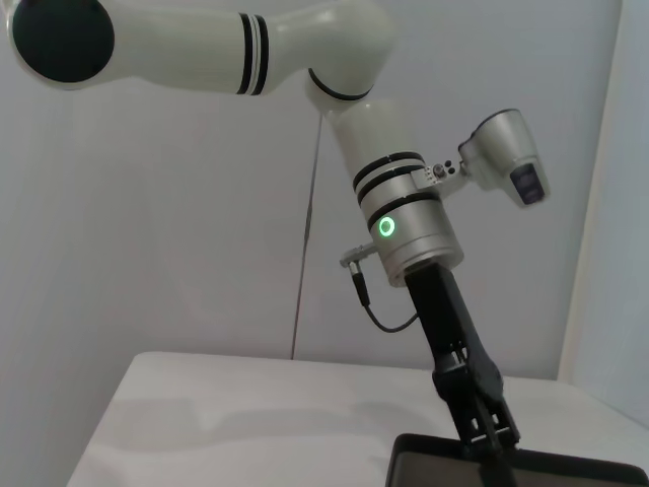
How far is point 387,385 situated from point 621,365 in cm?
25.0

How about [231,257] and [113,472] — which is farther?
[231,257]

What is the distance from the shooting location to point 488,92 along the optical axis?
0.711 meters

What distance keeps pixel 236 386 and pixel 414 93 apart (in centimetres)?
37.4

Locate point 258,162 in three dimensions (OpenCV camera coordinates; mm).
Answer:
(-81, -91, 682)

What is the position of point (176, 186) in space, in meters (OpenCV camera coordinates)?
(-0.169, -0.064, 0.674)

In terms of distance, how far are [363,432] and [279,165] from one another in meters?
0.308

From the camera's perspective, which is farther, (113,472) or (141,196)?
(141,196)

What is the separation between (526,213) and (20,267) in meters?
0.571

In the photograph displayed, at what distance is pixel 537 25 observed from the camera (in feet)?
2.331

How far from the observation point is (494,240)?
73.1 centimetres

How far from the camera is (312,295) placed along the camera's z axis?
2.311 ft

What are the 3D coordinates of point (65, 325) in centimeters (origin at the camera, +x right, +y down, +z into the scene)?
(-29.0, 8.7, 67.5)

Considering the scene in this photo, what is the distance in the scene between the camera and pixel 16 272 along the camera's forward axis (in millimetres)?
661

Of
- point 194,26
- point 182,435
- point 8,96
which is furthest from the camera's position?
point 8,96

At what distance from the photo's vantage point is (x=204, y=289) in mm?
692

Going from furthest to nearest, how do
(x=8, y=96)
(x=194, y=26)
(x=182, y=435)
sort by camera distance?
(x=8, y=96), (x=182, y=435), (x=194, y=26)

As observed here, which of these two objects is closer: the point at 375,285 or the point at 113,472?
the point at 113,472

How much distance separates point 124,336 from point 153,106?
255 millimetres

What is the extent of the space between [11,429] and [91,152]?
317 mm

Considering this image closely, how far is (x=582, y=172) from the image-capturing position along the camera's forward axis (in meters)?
0.739

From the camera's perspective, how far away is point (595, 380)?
697 mm

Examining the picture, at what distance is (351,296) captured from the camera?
0.711 metres
